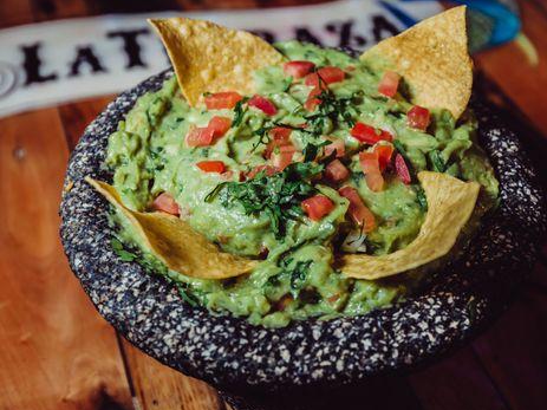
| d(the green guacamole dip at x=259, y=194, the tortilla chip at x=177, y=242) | 4.1 centimetres |
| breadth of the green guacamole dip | 16.0 centimetres |
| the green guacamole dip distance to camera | 42.9 centimetres |
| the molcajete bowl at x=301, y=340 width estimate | 17.8 centimetres |
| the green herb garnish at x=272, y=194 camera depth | 42.8 centimetres |
